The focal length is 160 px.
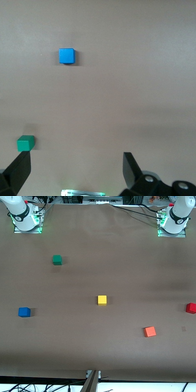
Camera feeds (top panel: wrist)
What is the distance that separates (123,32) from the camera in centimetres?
56.7

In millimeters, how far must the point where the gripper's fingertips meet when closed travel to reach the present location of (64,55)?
429

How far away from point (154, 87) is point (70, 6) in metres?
0.421

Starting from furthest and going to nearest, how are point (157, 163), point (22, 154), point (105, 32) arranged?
point (157, 163)
point (105, 32)
point (22, 154)

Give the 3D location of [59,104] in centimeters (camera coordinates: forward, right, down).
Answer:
(61.9, -15.1, 2.5)

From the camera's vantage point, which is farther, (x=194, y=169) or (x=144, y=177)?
(x=194, y=169)

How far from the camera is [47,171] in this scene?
0.679 m

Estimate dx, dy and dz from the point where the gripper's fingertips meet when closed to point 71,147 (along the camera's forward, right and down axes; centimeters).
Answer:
(49.4, -9.1, 14.8)

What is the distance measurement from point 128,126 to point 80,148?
0.723 feet

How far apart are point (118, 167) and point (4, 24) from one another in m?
0.721

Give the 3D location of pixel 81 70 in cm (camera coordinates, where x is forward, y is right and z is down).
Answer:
(59.2, -6.4, -10.3)

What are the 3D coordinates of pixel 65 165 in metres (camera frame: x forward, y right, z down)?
(0.674, -0.141, 0.295)

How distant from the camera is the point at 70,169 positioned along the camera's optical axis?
2.222 ft

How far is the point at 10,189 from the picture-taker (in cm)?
8.5

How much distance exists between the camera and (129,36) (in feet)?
1.871

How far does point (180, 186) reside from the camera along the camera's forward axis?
9.8 centimetres

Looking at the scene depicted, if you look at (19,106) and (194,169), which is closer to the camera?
(19,106)

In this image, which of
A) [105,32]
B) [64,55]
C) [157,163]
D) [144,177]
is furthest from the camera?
[157,163]

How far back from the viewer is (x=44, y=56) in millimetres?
580

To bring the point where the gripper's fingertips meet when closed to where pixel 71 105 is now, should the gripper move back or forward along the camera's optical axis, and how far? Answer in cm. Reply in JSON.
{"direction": "forward", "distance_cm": 45.7}

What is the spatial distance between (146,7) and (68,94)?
0.417m

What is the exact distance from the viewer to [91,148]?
658 millimetres

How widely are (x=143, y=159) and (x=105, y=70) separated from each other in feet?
1.332

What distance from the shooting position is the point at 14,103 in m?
0.615

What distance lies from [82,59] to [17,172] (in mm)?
507

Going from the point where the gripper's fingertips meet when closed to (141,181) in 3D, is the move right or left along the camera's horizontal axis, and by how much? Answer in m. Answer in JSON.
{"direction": "right", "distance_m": 0.049}

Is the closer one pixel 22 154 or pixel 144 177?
pixel 144 177
